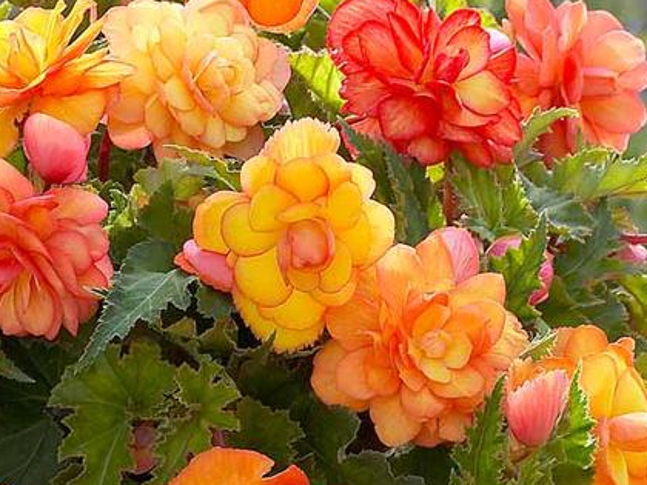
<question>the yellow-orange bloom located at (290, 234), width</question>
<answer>Around 10 centimetres.</answer>
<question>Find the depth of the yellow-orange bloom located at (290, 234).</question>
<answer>Around 152 centimetres.</answer>
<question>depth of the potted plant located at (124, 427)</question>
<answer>Around 155 centimetres.</answer>
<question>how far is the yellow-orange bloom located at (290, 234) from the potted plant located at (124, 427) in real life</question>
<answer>Around 12 centimetres.</answer>
